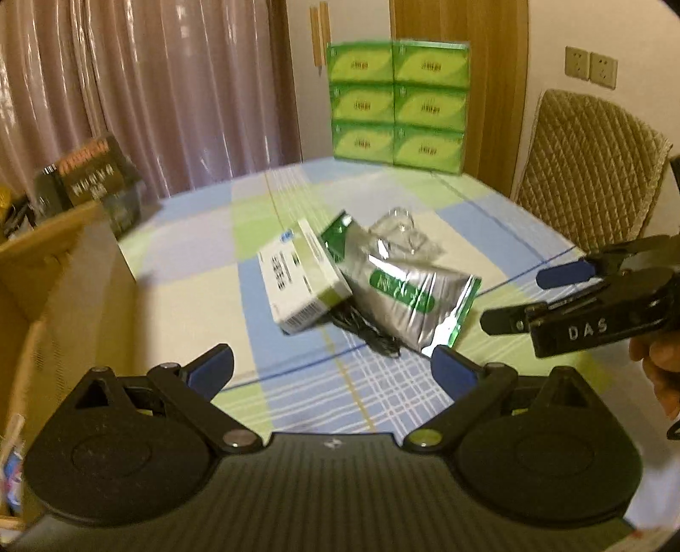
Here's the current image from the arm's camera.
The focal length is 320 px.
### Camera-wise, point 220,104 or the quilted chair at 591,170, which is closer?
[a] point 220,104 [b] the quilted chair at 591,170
b

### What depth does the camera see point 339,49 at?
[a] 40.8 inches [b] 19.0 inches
b

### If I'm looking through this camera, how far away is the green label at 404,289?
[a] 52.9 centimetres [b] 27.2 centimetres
b

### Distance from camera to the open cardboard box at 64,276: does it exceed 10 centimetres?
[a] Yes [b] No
a

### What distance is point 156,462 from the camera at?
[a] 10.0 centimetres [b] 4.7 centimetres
b

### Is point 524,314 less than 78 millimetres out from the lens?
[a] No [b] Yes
a

